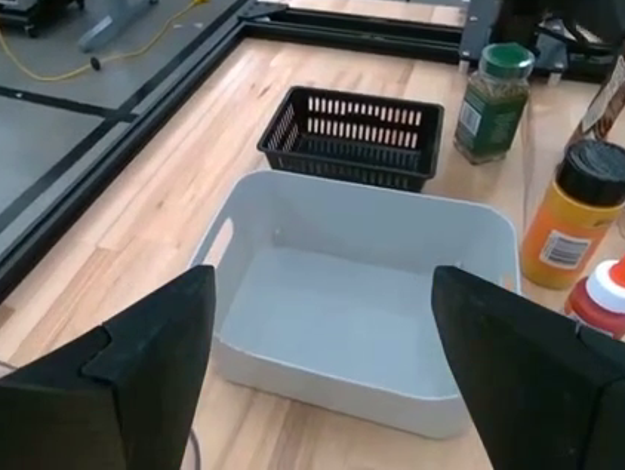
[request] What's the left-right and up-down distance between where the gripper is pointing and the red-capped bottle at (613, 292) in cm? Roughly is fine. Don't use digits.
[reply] seventeen centimetres right and eight centimetres down
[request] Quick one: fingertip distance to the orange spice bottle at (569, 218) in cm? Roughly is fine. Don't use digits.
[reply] twenty-nine centimetres
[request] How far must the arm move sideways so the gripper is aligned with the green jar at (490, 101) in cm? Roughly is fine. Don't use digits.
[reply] eighteen centimetres right
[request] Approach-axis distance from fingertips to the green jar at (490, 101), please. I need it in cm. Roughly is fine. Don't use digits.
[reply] thirty-five centimetres
